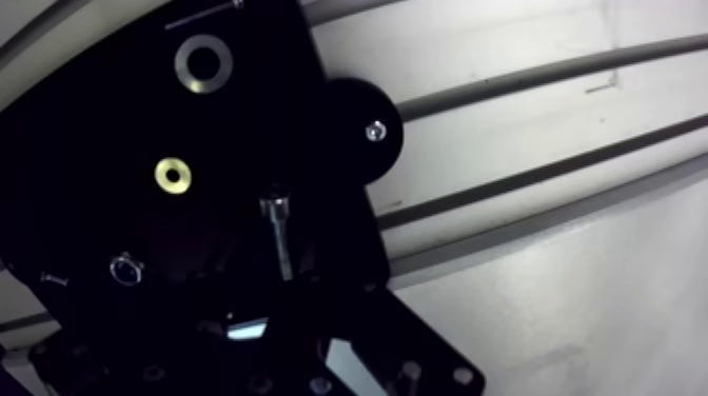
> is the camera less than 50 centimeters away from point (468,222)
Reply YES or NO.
YES.
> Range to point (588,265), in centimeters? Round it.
20 centimeters.
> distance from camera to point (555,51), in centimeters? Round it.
15 centimeters.
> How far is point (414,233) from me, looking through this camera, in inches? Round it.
8 inches.
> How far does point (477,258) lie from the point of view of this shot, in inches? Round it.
8 inches.
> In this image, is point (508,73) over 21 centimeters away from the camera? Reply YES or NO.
NO.
